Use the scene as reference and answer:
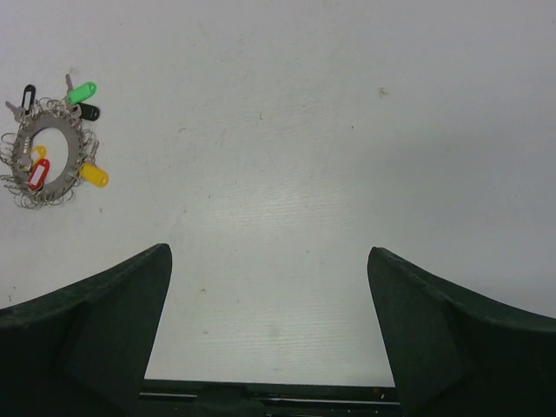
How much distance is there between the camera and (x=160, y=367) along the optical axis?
426mm

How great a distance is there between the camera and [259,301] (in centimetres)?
39.8

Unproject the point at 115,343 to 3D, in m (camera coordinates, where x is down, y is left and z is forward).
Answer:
(0.039, 0.046, 0.096)

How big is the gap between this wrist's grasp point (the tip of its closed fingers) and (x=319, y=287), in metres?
0.247

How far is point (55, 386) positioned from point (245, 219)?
0.343 meters

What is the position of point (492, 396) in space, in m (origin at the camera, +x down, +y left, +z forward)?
(0.038, -0.043, 0.068)

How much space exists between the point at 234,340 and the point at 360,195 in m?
0.224

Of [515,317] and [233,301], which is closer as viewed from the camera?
[515,317]

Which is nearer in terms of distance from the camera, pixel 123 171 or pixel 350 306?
pixel 350 306

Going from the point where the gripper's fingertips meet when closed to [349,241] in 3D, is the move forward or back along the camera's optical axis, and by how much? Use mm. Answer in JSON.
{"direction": "forward", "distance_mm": 227}

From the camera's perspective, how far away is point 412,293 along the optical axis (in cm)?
10.1

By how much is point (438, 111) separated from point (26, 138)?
22.76 inches

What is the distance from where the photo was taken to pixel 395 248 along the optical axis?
363 millimetres

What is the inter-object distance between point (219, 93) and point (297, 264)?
23.7cm

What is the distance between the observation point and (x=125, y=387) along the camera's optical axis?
0.338 feet

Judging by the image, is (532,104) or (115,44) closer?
(532,104)

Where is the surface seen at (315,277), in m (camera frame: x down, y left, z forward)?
(0.078, -0.044, 0.383)

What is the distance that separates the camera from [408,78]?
375 mm

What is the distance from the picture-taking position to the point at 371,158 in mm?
378

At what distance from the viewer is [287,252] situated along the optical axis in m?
0.394

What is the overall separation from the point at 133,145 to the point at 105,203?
0.293 feet

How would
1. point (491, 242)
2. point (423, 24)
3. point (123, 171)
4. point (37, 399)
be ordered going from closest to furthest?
point (37, 399)
point (491, 242)
point (423, 24)
point (123, 171)

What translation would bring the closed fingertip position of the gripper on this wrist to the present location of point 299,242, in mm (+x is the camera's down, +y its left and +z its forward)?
(22, -29, 242)

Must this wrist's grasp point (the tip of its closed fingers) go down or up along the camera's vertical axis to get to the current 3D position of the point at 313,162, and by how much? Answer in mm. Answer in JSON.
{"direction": "up", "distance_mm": 70}

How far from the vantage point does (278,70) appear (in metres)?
0.418

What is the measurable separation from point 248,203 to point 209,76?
177mm

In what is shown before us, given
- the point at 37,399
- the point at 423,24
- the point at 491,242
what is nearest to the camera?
the point at 37,399
